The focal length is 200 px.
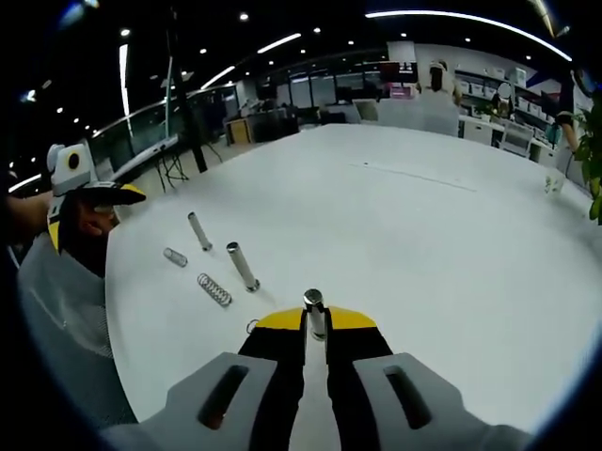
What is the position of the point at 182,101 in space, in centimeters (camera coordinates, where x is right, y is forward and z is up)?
(-44.5, 50.2, 42.4)

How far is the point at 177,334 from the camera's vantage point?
0.15m

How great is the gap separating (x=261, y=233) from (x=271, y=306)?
4.85 inches

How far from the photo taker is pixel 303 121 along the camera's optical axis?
5.04 meters

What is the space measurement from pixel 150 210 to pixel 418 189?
0.66m

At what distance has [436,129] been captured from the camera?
32.87 inches

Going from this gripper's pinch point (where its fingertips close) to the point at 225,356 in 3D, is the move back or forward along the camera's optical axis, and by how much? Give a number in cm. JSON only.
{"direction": "back", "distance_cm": 7.1}

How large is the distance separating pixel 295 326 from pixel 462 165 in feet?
1.85

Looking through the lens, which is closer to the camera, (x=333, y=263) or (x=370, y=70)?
(x=333, y=263)

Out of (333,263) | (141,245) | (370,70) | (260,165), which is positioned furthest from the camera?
(370,70)

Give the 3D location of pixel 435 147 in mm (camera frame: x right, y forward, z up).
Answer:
(437, 553, 257)

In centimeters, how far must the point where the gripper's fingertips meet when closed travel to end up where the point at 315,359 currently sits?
4.3

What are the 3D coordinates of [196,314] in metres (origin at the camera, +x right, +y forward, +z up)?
(-0.119, 0.169, -0.097)

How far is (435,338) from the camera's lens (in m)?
0.12

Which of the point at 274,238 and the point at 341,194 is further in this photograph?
the point at 341,194

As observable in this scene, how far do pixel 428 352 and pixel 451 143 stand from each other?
0.82 m

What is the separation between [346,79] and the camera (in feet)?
12.83

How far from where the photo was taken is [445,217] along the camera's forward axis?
0.24 metres

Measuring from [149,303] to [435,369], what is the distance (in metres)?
0.31

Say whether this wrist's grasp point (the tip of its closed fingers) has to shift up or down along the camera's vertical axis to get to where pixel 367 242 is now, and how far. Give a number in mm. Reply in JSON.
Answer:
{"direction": "up", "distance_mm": 37}

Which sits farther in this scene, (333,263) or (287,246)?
(287,246)

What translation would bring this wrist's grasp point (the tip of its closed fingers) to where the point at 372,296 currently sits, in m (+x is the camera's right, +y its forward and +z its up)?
(0.054, 0.042, -0.006)

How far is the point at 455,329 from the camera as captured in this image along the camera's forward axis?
0.385 ft

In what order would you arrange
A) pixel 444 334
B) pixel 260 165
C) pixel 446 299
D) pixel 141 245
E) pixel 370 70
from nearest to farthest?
pixel 444 334
pixel 446 299
pixel 141 245
pixel 260 165
pixel 370 70

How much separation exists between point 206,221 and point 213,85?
6.13 m

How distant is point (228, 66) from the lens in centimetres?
405.3

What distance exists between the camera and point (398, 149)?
0.54 m
